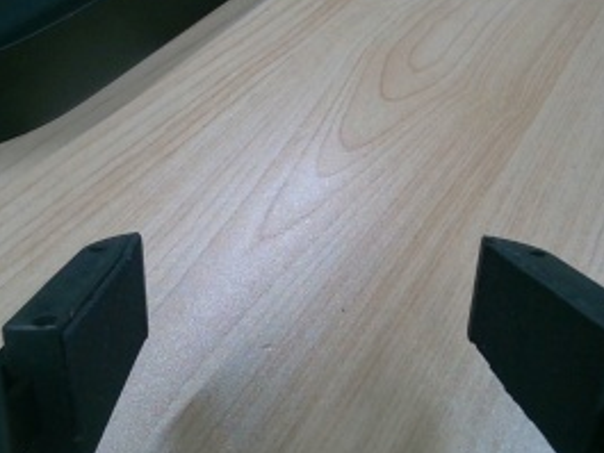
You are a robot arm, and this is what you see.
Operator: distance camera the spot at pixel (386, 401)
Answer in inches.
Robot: Around 4.7 in.
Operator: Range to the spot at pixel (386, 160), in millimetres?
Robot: Depth: 165 mm.
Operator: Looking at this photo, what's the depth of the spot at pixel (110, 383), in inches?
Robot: It's 3.1 in away.
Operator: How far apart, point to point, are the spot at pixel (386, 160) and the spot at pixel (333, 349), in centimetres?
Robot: About 6.9 cm, straight-line.
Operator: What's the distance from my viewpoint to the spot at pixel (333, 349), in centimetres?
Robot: About 12.6 cm from the camera.
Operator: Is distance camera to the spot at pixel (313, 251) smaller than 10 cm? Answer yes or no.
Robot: No.
